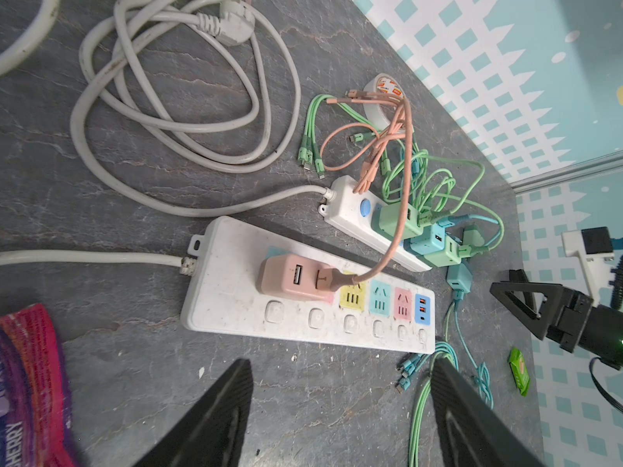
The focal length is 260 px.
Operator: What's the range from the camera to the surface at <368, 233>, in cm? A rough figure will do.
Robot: 30
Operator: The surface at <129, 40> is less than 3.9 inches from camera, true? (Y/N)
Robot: N
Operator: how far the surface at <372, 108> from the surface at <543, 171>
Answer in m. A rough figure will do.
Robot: 0.72
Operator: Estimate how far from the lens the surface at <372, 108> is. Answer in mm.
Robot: 362
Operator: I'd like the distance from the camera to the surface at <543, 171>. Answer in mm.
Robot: 723
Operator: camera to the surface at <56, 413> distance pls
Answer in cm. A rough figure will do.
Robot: 16
